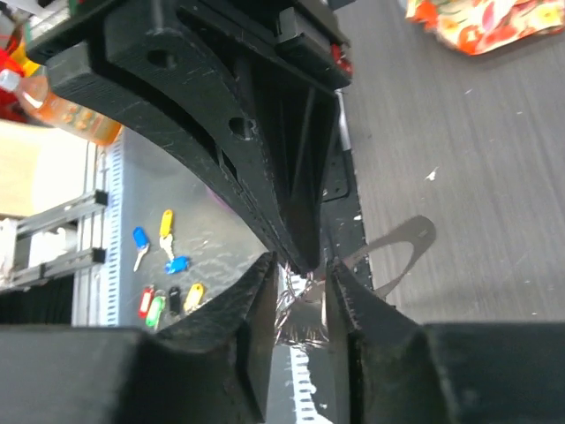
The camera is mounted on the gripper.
- Estimate the distance between the camera and the surface at 418,187. Give it in inches. Leave out the unit.
= 19.2
- Let me check the distance from the surface at 103,53 to the surface at 213,214. Give it in inches. Leave out the unit.
= 21.1
- Depth to the surface at 213,214, please. Give it in inches. Leave out the unit.
= 25.1
